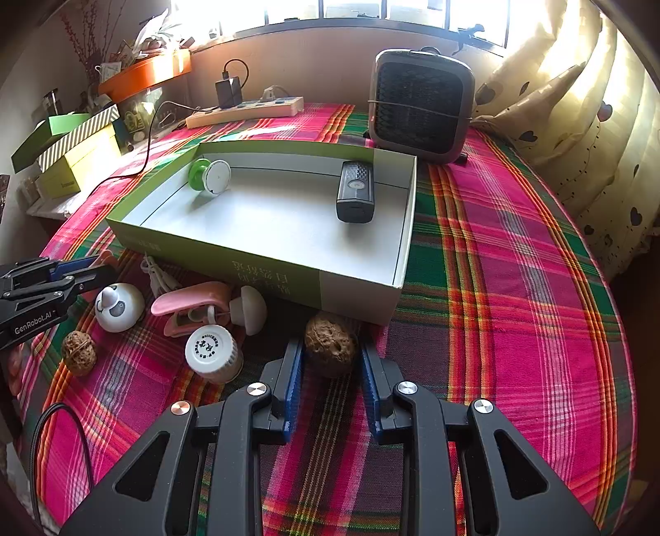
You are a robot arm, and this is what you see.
From the camera's viewpoint, the closer of the walnut at [330, 349] and the tabletop at [515, 288] is the walnut.
The depth of the box at [264, 271] is 129 mm.
In the depth comparison of pixel [130, 240] and pixel [115, 198], the closer one is pixel [130, 240].
The real-world distance between the walnut at [330, 349] and the box at [264, 271] is approximately 53 mm.
Pixel [123, 379] and the tabletop at [515, 288] are 272 mm apart.
The segment joining pixel [170, 290] and pixel [130, 240] has a length of 73 mm.
